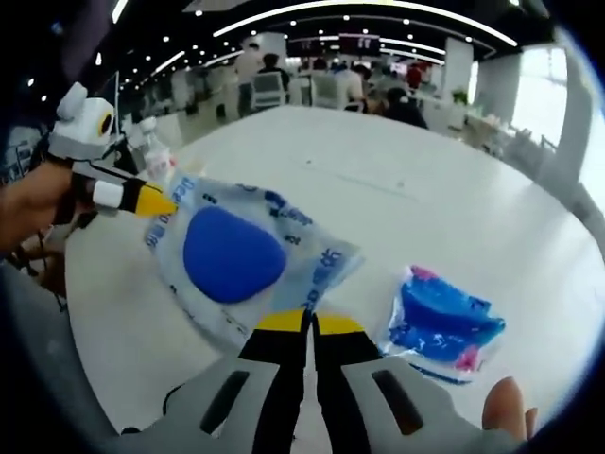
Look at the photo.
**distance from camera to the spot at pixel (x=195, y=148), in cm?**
about 56.9 cm

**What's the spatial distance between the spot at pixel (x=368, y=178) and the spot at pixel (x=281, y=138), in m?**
about 0.312 m

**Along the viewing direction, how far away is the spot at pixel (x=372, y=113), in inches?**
about 82.9 in

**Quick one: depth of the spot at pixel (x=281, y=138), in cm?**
about 55.4 cm

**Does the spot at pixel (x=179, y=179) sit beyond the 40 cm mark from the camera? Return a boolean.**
false

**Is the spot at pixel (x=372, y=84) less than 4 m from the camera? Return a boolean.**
true

